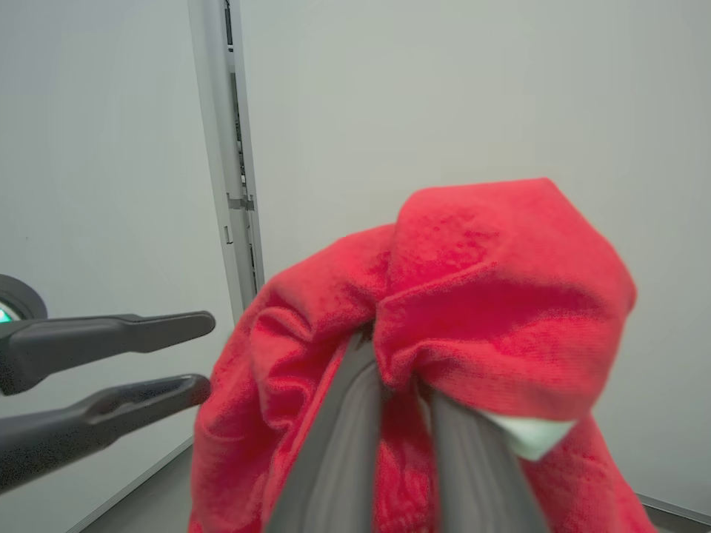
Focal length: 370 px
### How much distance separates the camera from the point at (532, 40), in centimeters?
45.6 cm

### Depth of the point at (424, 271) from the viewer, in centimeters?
8.2 cm

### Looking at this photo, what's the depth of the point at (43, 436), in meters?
0.115 m

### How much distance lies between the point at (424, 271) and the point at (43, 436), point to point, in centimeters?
12.6 cm

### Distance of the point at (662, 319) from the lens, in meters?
0.477 m

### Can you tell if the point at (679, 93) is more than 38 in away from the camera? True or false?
false

